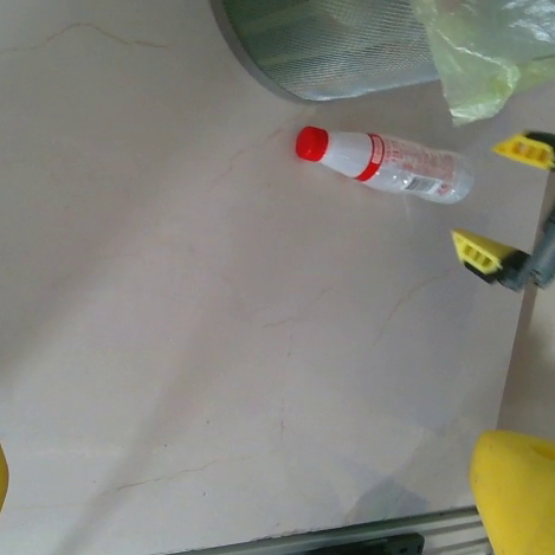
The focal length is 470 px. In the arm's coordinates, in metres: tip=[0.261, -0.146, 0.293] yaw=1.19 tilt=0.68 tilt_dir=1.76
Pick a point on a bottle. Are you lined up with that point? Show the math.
Bottle: at (389, 165)
Going straight down, the gripper lands at: (12, 303)
Error right in the picture ≈ 0.330 m
Error up in the picture ≈ 0.109 m
Picture right, in the arm's axes = (cos(yaw), sin(yaw)) = (cos(1.19), sin(1.19)) = (0.372, 0.928)
Picture up, in the arm's axes = (-sin(yaw), cos(yaw)) = (-0.928, 0.372)
Move = error right × picture right + error up × picture up = 0.330 × (0.372, 0.928) + 0.109 × (-0.928, 0.372) = (0.022, 0.347) m
New position = tip + move = (0.261, -0.146) + (0.022, 0.347) = (0.283, 0.201) m
Length of the move = √(0.022² + 0.347²) = 0.348 m
Lined up (within 0.02 m)? 0.348 ≥ 0.02, so no
